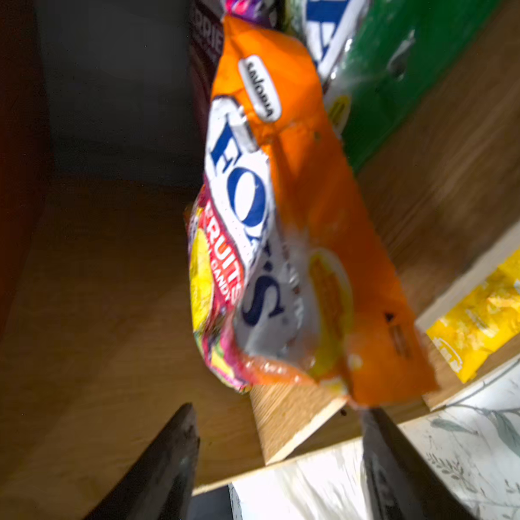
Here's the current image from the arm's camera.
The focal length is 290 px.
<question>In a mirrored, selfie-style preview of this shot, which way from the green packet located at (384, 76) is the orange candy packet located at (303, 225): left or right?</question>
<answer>Right</answer>
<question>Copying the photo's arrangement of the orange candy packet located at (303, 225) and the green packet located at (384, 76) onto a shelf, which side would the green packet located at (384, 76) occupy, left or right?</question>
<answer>Right</answer>
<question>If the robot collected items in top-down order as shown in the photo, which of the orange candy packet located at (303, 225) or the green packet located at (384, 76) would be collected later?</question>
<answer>The orange candy packet</answer>
